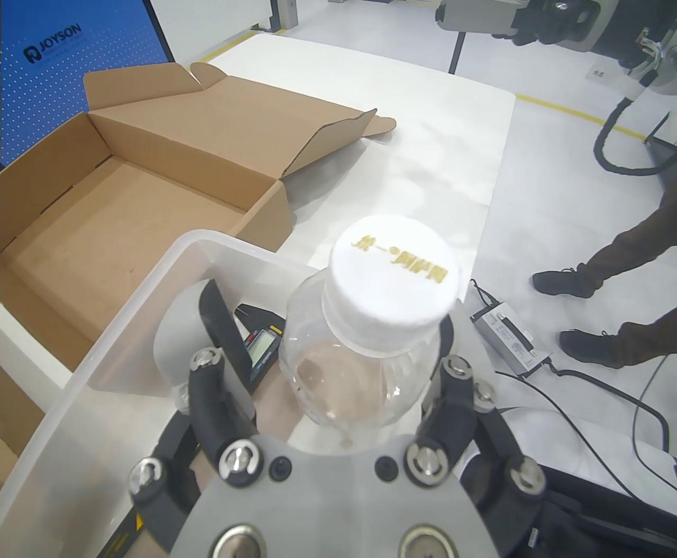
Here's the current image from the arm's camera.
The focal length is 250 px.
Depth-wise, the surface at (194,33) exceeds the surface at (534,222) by 76cm.
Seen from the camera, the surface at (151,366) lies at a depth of 17cm.
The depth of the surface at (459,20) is 15cm.
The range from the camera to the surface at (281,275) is 17cm.
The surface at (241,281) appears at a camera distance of 20cm.
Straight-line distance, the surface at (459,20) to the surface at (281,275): 20cm.
